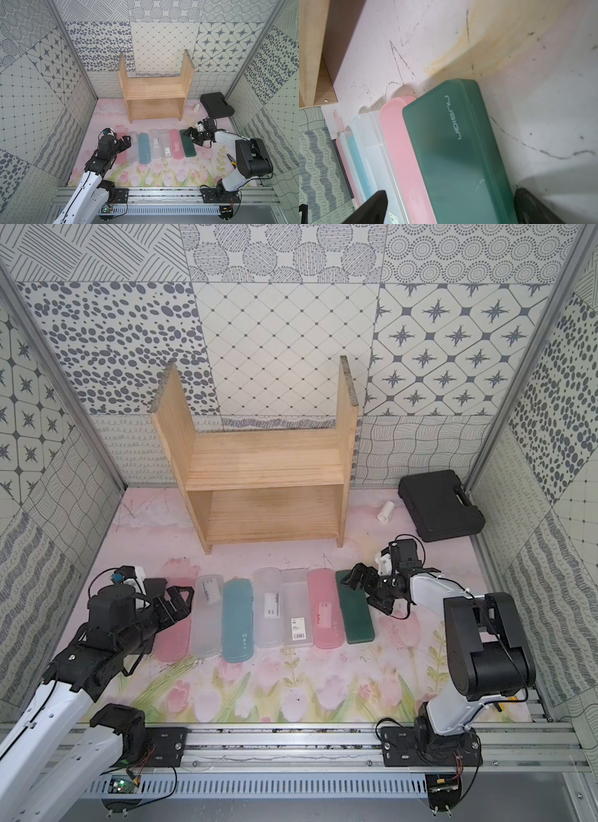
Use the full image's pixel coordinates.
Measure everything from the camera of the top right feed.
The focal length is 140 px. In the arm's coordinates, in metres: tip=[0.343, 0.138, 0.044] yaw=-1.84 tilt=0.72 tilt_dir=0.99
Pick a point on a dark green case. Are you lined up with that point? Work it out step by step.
Dark green case: at (456, 158)
Going straight down, the gripper lands at: (453, 193)
Offset right in the picture ≈ 0.002 m
Offset up in the picture ≈ 0.026 m
Picture right, in the arm's axes = (cos(yaw), sin(yaw)) = (cos(-1.84), sin(-1.84)) = (-0.266, -0.964)
Picture up, in the arm's axes = (-sin(yaw), cos(yaw)) = (0.964, -0.266)
Move = offset right × picture right + offset up × picture up = 0.002 × (-0.266, -0.964) + 0.026 × (0.964, -0.266) = (0.025, -0.009) m
Goal = tip + move = (0.343, 0.138) + (0.025, -0.009) = (0.368, 0.129) m
Distance to move = √(0.025² + (-0.009)²) = 0.027 m
Lined up (within 0.02 m)? 0.027 ≥ 0.02, so no
